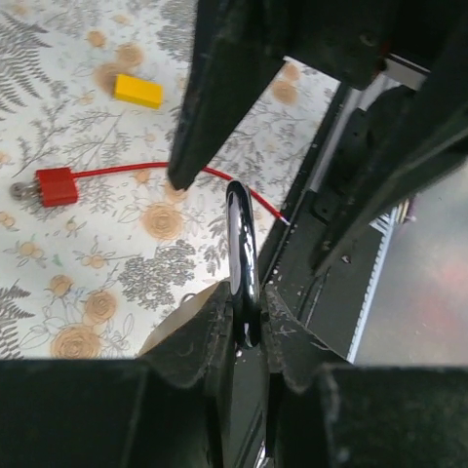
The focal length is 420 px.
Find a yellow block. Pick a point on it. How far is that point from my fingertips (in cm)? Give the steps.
Where the fingertips would meet: pixel (246, 291), depth ≈ 14.9 cm
Yellow block: pixel (136, 92), depth ≈ 45.8 cm
Forward = object depth - fingertip depth = 45.8 - 14.9 = 30.9 cm
Right of the fingertips ≈ -12.5 cm
Down from the fingertips ≈ -17.9 cm
Distance = sqrt(forward^2 + right^2 + down^2) = sqrt(30.9^2 + (-12.5)^2 + (-17.9)^2) = 37.8 cm
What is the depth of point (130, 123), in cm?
45.6
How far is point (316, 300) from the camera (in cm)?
47.7
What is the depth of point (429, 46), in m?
0.152
